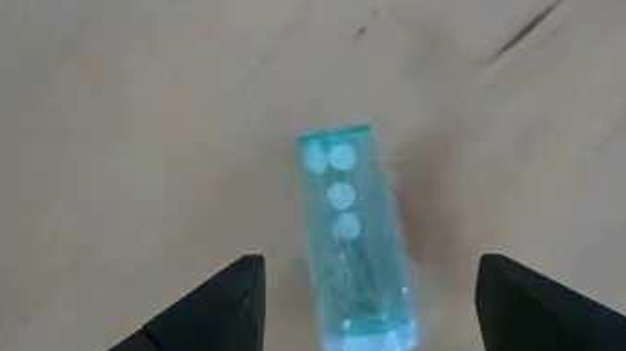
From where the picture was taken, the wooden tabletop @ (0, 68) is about 16.8 centimeters away.
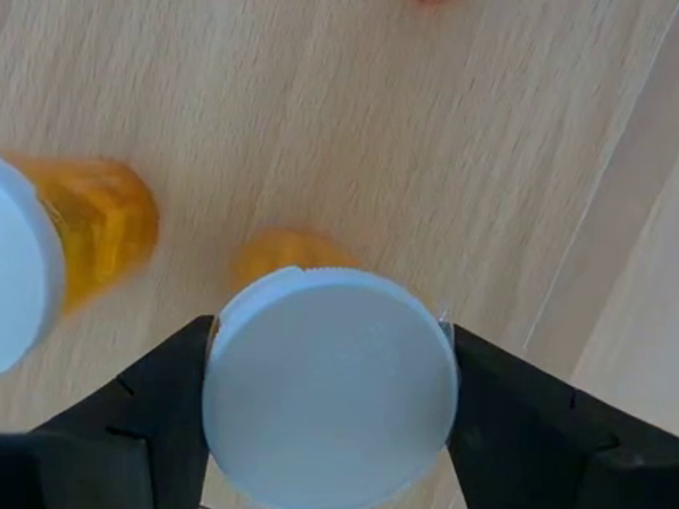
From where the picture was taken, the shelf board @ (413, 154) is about 14.5 centimeters away.
